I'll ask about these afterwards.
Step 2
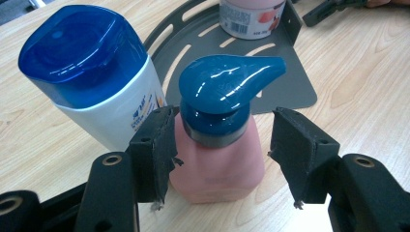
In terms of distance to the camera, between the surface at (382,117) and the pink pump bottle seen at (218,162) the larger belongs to the surface at (382,117).
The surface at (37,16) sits 0.361 metres from the camera.
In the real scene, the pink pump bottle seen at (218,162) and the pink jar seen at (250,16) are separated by 0.227 metres, point to point.
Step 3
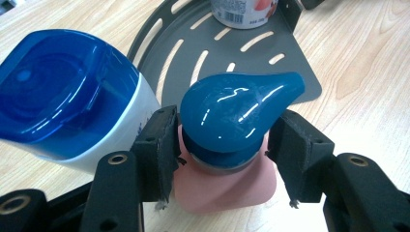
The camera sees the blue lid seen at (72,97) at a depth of 0.064 metres.
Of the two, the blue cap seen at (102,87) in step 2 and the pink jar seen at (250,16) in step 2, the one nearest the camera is the blue cap.
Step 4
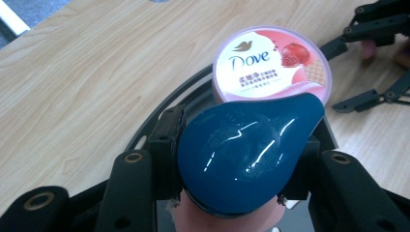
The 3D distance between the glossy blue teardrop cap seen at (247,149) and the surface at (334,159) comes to 0.030 metres.
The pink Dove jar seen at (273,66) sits 0.174 metres from the camera.
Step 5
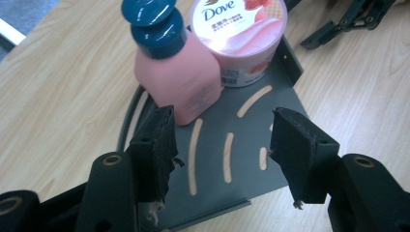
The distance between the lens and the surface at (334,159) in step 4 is 0.071 metres.
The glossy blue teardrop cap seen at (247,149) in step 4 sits 0.073 metres from the camera.
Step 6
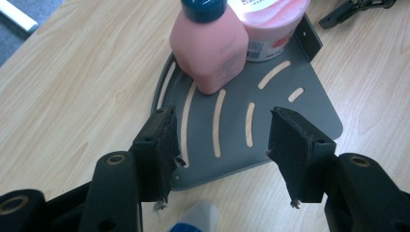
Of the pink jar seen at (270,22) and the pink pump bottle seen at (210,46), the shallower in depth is the pink pump bottle.
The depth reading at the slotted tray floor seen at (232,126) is 0.262 metres.
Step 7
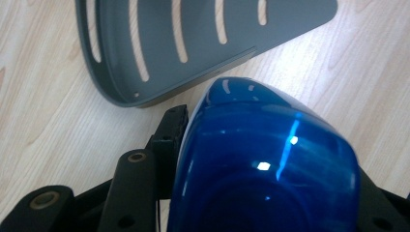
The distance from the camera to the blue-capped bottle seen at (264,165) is 0.061 metres.
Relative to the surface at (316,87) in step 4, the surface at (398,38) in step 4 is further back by 0.106 metres.
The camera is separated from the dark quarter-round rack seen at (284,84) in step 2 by 0.270 metres.
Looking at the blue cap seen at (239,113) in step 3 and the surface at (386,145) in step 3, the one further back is the surface at (386,145) in step 3.
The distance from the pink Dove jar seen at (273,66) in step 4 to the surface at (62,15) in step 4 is 0.303 metres.
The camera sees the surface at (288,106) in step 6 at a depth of 0.262 metres.
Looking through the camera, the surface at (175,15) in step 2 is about 0.298 metres away.
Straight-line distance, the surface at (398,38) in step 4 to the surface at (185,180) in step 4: 0.349 metres.
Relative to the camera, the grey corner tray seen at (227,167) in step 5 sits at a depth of 0.235 metres.
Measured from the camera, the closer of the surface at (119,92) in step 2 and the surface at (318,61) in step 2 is the surface at (119,92) in step 2.
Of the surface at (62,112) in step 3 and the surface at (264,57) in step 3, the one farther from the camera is the surface at (264,57) in step 3.
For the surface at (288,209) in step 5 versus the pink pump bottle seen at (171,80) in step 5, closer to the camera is the pink pump bottle seen at (171,80) in step 5.
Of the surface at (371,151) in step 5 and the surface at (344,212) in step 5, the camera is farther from the surface at (371,151) in step 5.
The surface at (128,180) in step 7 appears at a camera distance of 0.066 metres.
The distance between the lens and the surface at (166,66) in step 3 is 0.273 metres.
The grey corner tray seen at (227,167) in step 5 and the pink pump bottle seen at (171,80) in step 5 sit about 0.122 metres from each other.
